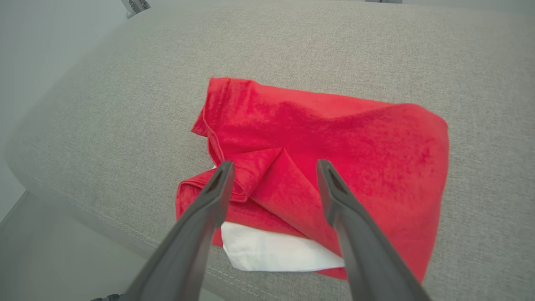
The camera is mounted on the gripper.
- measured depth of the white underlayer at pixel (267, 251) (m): 0.175
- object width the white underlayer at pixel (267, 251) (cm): 3.1
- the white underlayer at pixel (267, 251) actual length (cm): 9.9
